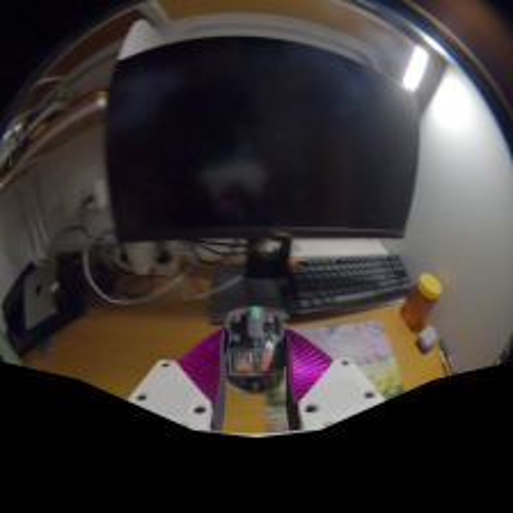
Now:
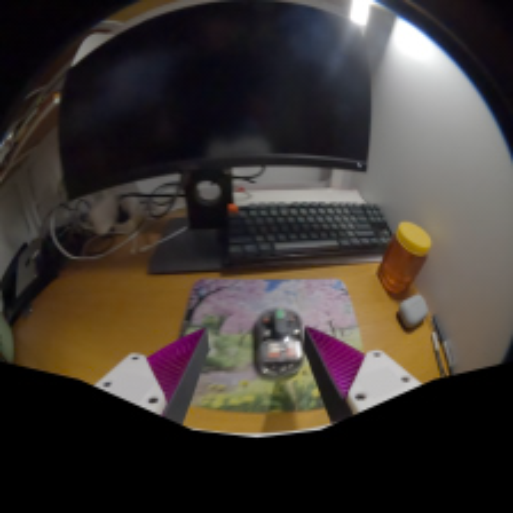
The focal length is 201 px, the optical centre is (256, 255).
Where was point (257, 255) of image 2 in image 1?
[320, 306]
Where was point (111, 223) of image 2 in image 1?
[150, 263]
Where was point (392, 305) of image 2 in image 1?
[413, 336]
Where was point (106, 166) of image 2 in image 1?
[185, 215]
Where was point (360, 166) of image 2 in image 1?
[400, 234]
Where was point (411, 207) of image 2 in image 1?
[426, 259]
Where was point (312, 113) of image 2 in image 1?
[379, 194]
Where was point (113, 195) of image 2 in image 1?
hidden
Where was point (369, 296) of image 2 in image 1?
[397, 331]
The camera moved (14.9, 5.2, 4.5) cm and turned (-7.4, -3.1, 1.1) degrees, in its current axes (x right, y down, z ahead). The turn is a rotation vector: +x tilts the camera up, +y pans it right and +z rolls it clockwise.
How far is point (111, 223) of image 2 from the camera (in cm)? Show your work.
Same point in image 1: (150, 263)
Lens distortion: too large to triangulate
Depth ≈ 42.9 cm
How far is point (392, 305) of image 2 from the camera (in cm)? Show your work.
Same point in image 1: (413, 336)
Lens distortion: too large to triangulate
Depth ≈ 29.2 cm
